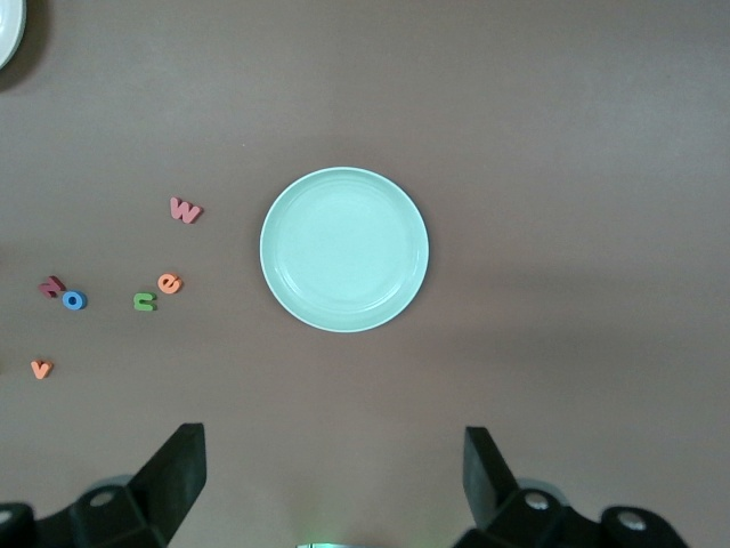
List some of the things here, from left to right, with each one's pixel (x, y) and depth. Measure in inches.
1. blue letter o: [76, 300]; 22.1 in
2. pink letter w: [183, 210]; 21.0 in
3. turquoise plate: [343, 249]; 21.2 in

